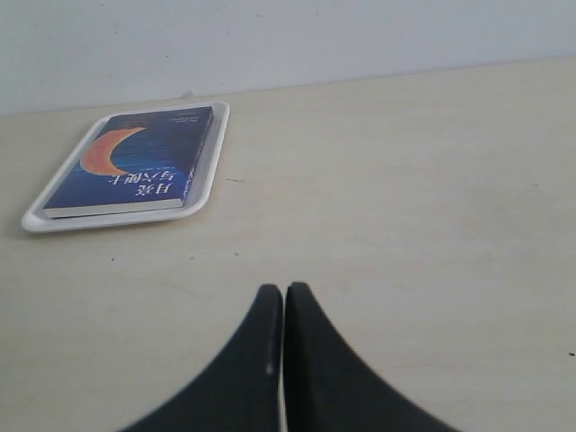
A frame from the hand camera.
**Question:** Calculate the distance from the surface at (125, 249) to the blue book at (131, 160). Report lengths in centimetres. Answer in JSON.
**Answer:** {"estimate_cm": 14.1}

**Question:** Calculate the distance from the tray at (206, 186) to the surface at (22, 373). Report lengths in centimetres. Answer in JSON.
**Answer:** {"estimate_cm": 22.4}

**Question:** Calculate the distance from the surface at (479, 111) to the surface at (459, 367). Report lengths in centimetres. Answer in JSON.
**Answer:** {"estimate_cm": 34.9}

